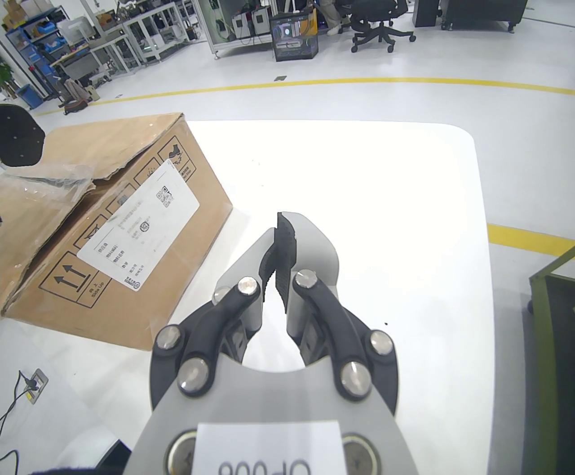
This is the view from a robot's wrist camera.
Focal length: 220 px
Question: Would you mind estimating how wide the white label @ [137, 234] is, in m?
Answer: Around 0.070 m across.

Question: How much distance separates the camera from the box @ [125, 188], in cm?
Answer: Approximately 20.0 cm.

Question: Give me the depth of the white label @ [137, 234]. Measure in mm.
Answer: The depth is 218 mm.

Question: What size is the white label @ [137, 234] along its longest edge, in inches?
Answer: It's about 5.0 in long.

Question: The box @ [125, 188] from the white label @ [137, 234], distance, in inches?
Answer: Looks like 1.9 in.

